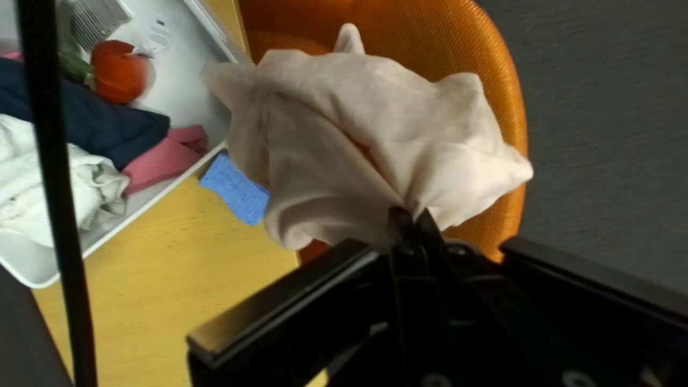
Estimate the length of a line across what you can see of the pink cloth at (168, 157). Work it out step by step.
Physical span: about 14.6 cm
Edge pixels: (125, 194), (203, 129)
Apparent span = sqrt((203 - 125)^2 + (194 - 129)^2) = 102 px
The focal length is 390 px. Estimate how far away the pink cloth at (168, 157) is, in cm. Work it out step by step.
Depth = focal length * physical span / apparent span = 390 * 14.6 / 102 = 55.8 cm
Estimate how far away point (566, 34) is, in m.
1.299
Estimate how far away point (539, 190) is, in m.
1.455
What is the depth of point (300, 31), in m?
0.797
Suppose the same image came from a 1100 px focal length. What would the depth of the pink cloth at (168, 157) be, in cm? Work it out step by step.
Depth = focal length * physical span / apparent span = 1100 * 14.6 / 102 = 157.5 cm
